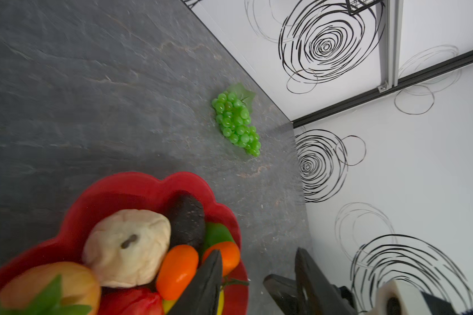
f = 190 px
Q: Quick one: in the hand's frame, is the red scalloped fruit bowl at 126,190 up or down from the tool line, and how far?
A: down by 29 millimetres
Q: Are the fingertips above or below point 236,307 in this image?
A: above
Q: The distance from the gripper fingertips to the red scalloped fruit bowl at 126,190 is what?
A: 160 millimetres
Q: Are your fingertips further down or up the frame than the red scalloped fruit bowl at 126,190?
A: down
